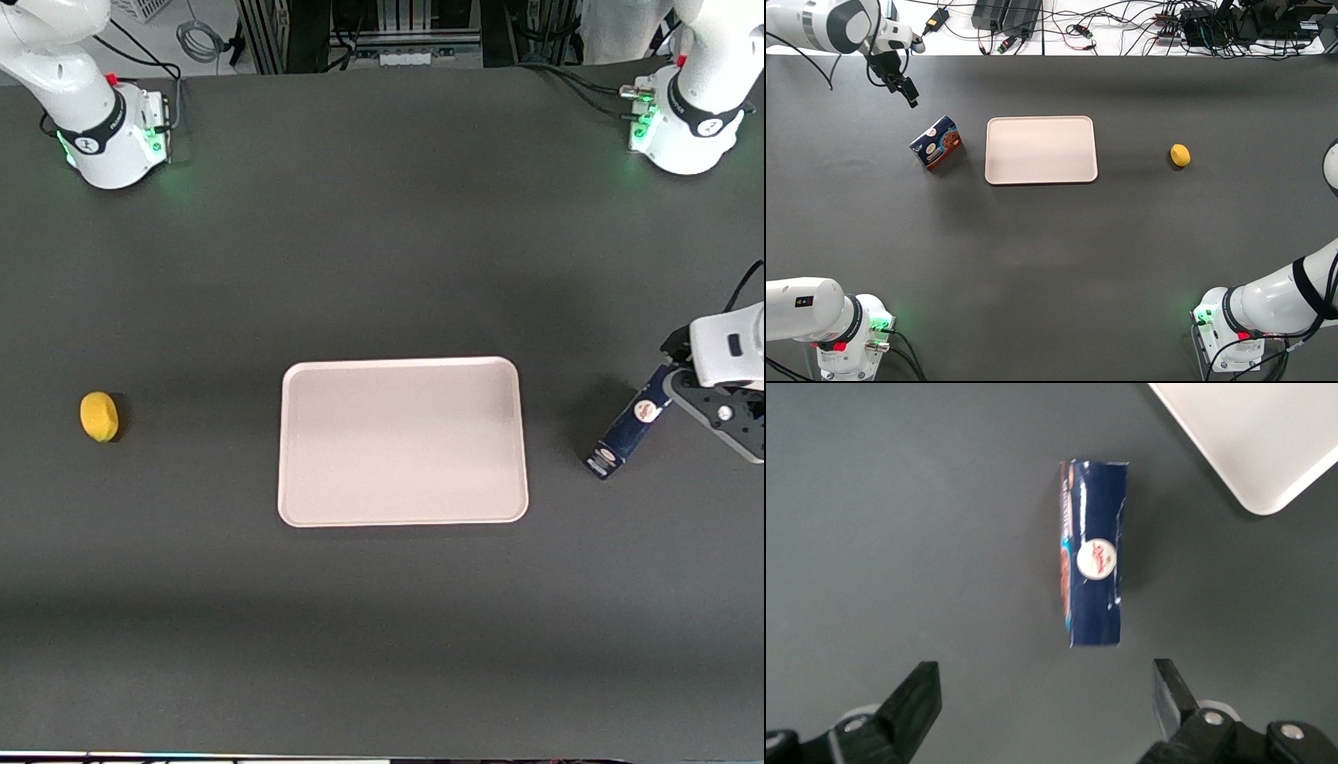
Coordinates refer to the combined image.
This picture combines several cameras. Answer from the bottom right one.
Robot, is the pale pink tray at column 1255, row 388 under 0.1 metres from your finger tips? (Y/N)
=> N
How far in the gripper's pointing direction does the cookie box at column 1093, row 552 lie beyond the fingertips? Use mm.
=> The cookie box at column 1093, row 552: 121 millimetres.
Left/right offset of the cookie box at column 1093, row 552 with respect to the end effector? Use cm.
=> 3.1 centimetres right or so.
